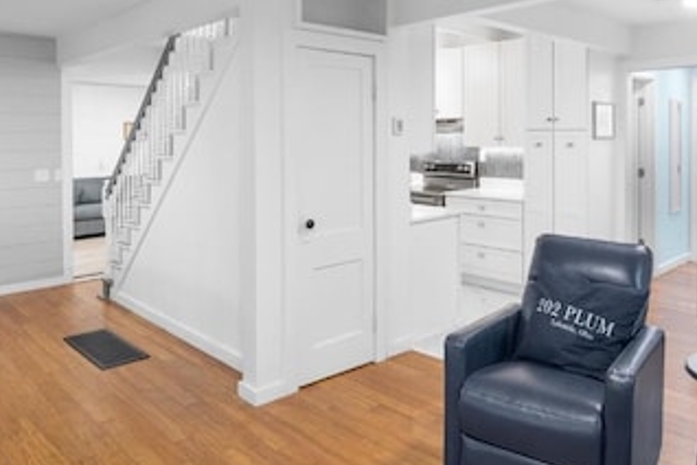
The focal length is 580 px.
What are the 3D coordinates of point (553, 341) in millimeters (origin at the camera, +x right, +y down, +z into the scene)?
(894, 453, 2514)

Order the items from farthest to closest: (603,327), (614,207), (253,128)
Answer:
(614,207), (253,128), (603,327)

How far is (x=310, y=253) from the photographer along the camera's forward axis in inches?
141

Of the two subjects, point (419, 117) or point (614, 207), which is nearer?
point (419, 117)

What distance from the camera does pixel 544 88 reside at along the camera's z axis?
5.23m

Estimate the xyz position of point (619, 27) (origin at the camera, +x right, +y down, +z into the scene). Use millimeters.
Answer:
(2495, -1882, 4908)

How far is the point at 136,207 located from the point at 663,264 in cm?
535

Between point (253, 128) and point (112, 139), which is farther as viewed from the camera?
point (112, 139)

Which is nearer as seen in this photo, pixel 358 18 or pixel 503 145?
pixel 358 18

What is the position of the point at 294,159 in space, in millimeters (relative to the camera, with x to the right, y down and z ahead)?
(-298, -446, 3387)

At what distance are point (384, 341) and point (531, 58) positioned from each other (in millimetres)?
3121

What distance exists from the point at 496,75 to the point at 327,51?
113 inches

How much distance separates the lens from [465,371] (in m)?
2.43

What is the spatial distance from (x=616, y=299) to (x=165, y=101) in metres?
3.91

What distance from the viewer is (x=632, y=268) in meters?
2.46

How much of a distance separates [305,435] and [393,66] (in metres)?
2.28

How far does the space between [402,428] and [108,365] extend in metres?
2.12

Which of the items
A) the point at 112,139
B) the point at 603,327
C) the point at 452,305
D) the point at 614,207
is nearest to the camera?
the point at 603,327

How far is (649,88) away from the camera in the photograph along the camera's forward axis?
18.7 ft

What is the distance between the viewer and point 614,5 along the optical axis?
4.23 m

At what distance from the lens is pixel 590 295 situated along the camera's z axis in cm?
250

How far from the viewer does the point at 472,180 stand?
6.32 metres

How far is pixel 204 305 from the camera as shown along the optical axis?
430 cm
